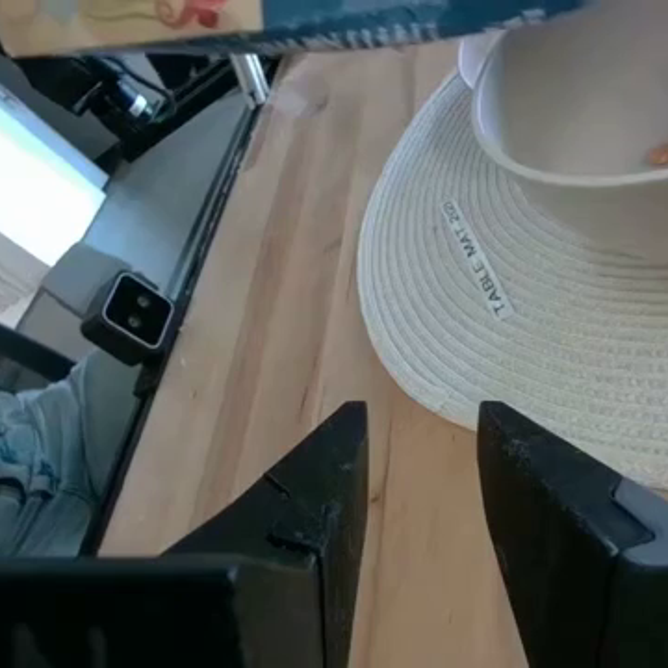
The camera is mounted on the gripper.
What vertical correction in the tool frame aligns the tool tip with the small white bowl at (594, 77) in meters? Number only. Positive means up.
0.068

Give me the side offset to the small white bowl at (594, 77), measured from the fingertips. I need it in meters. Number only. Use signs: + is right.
0.070

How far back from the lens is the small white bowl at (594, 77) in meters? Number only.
0.228

